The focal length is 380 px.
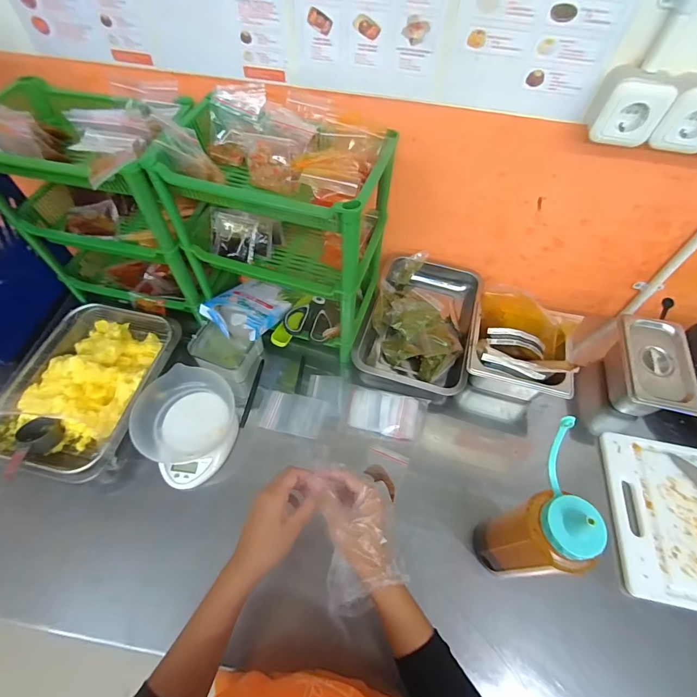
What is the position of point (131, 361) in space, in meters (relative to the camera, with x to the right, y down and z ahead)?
(-0.395, 0.023, 0.688)

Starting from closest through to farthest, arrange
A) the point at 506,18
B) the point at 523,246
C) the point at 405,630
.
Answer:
the point at 405,630 → the point at 506,18 → the point at 523,246

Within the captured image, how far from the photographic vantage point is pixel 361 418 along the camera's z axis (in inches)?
26.27

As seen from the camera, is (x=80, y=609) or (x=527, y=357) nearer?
(x=80, y=609)

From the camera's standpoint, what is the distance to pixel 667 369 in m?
0.64

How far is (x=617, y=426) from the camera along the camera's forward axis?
734mm

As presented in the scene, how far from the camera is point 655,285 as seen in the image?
0.79 m

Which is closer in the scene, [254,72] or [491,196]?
[254,72]

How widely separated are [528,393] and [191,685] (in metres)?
0.63

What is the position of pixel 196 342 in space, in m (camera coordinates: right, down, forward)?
(-0.276, -0.011, 0.686)

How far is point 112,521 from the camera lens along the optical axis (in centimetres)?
57.9

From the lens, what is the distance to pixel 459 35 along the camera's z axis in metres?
0.52

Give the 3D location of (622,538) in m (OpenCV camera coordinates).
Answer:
(0.414, 0.287, 0.572)

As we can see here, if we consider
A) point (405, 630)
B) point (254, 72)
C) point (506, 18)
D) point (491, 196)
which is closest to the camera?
point (405, 630)

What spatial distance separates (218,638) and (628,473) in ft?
2.12

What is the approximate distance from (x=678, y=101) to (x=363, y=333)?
0.55m

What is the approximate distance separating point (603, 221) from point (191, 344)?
31.15 inches

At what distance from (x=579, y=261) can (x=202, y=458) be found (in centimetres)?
82.6

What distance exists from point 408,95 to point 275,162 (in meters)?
0.26

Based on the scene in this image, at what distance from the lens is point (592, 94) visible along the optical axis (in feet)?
1.81

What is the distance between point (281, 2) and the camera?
528mm

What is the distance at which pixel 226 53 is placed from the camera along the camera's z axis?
1.977 ft

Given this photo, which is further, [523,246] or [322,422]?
[523,246]
